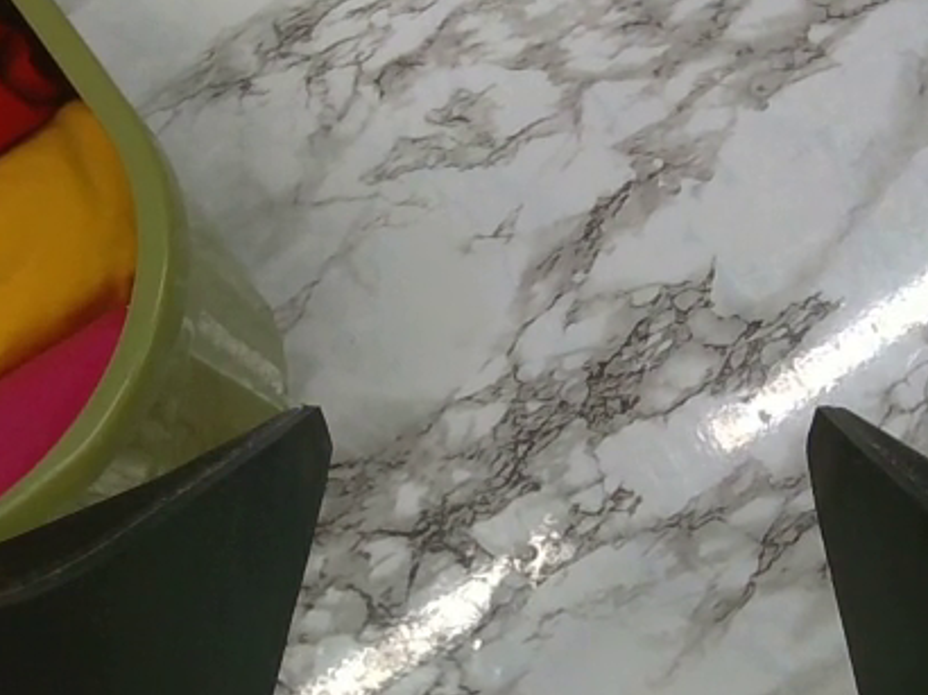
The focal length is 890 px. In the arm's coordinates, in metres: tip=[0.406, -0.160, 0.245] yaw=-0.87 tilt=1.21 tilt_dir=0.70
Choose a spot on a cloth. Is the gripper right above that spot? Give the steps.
Cloth: at (26, 254)
Going straight down, the gripper lands at: (579, 545)
Gap right in the picture ~ -0.186 m
Gap up in the picture ~ 0.086 m
Picture right, in the arm's axes = (cos(yaw), sin(yaw)) = (cos(-0.87), sin(-0.87)) = (0.645, -0.764)
Picture up, in the arm's axes = (-sin(yaw), cos(yaw)) = (0.764, 0.645)
Move = gap right * picture right + gap up * picture up = -0.186 * (0.645, -0.764) + 0.086 * (0.764, 0.645) = (-0.054, 0.198) m
Goal = tip + move = (0.406, -0.160) + (-0.054, 0.198) = (0.352, 0.038) m
Distance to move = sqrt((-0.054)**2 + 0.198**2) = 0.205 m
Lined up (within 0.02 m)? 0.205 >= 0.02, so no
